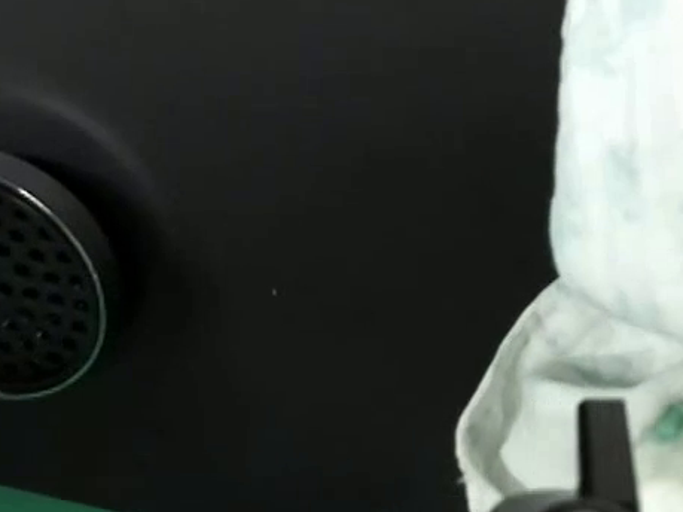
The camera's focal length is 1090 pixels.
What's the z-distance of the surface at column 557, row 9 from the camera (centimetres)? The z-distance from the camera to the surface at column 557, row 9 is 33.8 cm.
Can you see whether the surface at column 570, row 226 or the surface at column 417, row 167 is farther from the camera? Of the surface at column 570, row 226 and the surface at column 417, row 167, the one with the larger depth is the surface at column 417, row 167.
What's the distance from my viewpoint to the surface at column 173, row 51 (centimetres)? From the lens, the surface at column 173, row 51 is about 37.9 cm away.
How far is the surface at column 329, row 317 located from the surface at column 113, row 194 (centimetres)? Measured in 3D, the distance from the surface at column 329, row 317 to the surface at column 113, row 194 is 8.5 cm.
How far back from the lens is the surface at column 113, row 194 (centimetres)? The surface at column 113, row 194 appears at a camera distance of 40.8 cm.
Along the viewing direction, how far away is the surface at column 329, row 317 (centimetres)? Looking through the camera, the surface at column 329, row 317 is about 41.0 cm away.
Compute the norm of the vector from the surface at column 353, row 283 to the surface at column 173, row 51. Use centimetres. The distance separating the surface at column 353, row 283 and the surface at column 173, row 51 is roughly 9.7 cm.
